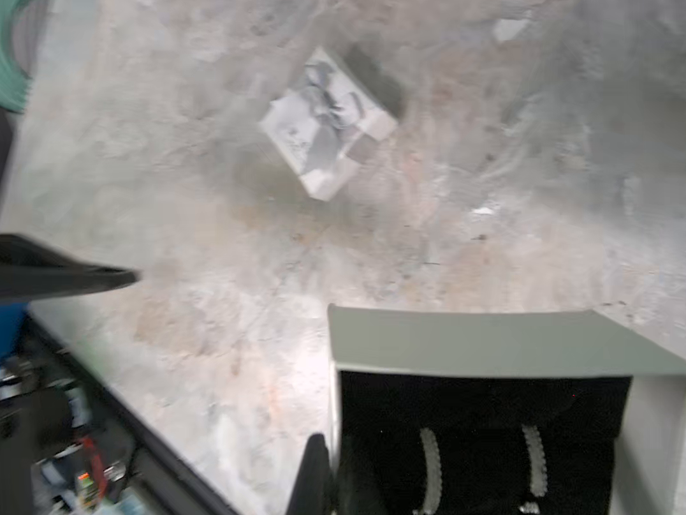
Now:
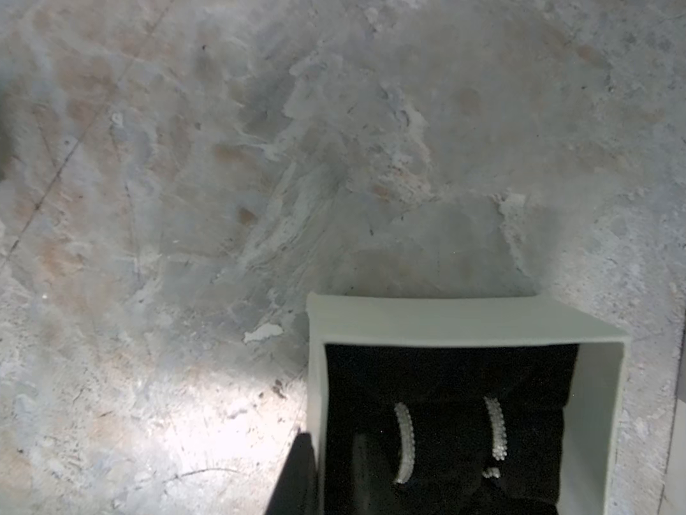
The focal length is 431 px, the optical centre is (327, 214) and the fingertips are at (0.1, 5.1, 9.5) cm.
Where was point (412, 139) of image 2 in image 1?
[581, 138]
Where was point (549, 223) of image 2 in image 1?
[653, 196]
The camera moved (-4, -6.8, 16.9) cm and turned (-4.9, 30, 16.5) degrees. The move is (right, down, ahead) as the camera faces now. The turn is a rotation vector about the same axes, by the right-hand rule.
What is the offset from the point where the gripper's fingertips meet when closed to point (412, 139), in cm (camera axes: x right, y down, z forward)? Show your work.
Match in image 1: (581, 138)
Lens distortion: small
Corrected for the turn = (581, 138) rotated by (4.9, -30, -16.5) degrees = (304, 80)
Disparity in x = 304 − 412 = -108 px
Pixels from centre = 304 − 327 = -23 px
Depth = (focal length × move right − pixels from centre × move ahead) ÷ disparity = (431 × (-4) − (-23) × 16.9) ÷ (-108) = (-1724 − (-388.7)) ÷ (-108) = -1335.3 ÷ (-108) = 12.4 cm
Right of the camera = (x − centre x) × depth ÷ focal length = (412 − 327) × 12.4 ÷ 431 = 2.4 cm
Down from the camera = (y − centre y) × depth ÷ focal length = (139 − 214) × 12.4 ÷ 431 = -2.2 cm
Offset = (right, down, depth) − fingertips = (2.4, -2.2, 12.4) − (0.1, 5.1, 9.5) = (2.3, -7.3, 2.9) cm
Between the fingers? no
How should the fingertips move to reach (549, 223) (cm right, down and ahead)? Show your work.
Match in image 1: (653, 196)
Lens distortion: small
Corrected for the turn = (653, 196) rotated by (4.9, -30, -16.5) degrees = (366, 119)
Disparity in x = 366 − 549 = -183 px
Pixels from centre = 366 − 327 = 39 px
Depth = (focal length × move right − pixels from centre × move ahead) ÷ disparity = (431 × (-4) − 39 × 16.9) ÷ (-183) = (-1724 − 659.1) ÷ (-183) = -2383.1 ÷ (-183) = 13.0 cm
Right of the camera = (x − centre x) × depth ÷ focal length = (549 − 327) × 13.0 ÷ 431 = 6.7 cm
Down from the camera = (y − centre y) × depth ÷ focal length = (223 − 214) × 13.0 ÷ 431 = 0.3 cm
Offset = (right, down, depth) − fingertips = (6.7, 0.3, 13.0) − (0.1, 5.1, 9.5) = (6.6, -4.8, 3.5) cm
Between the fingers? no
